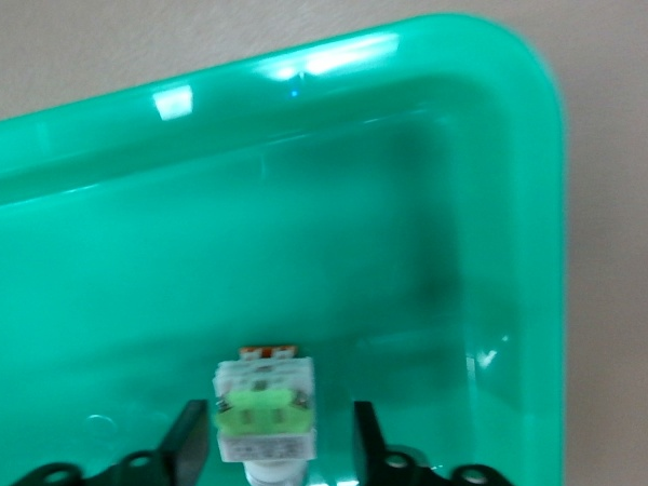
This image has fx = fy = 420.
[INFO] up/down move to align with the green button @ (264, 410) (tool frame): 0.4 inches up
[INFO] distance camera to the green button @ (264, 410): 6.0 inches
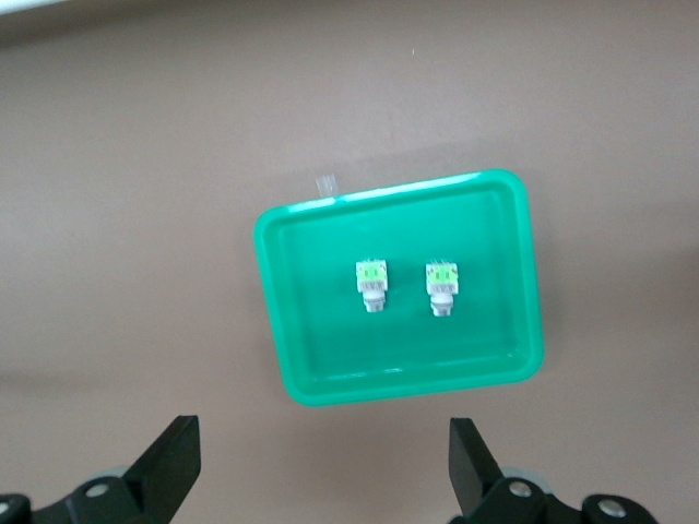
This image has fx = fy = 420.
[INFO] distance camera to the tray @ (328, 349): 22.5 inches
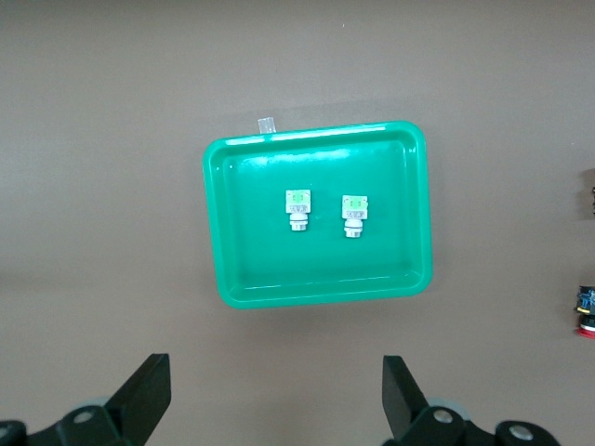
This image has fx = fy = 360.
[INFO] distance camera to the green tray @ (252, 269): 23.0 inches
